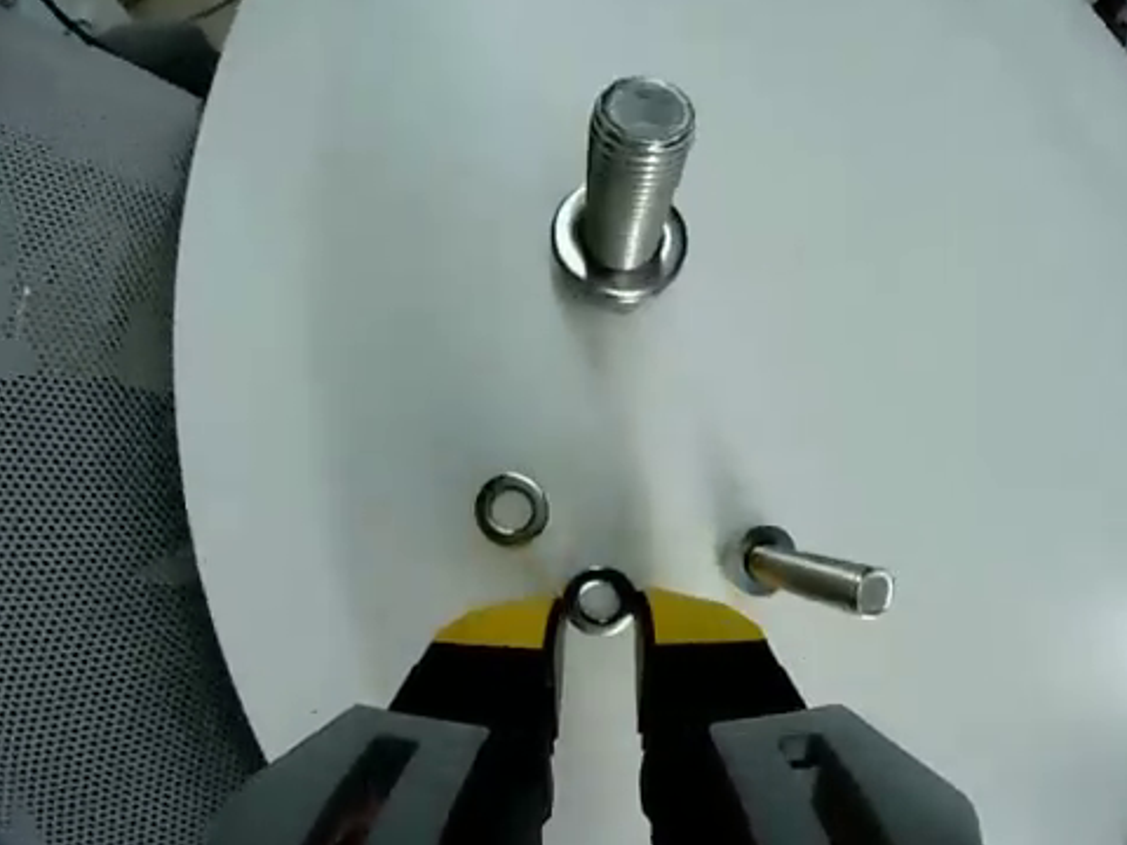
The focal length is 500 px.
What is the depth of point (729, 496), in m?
0.13
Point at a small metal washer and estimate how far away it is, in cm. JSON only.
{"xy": [508, 482], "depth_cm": 13.0}
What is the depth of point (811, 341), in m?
0.14
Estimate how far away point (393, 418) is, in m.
0.13
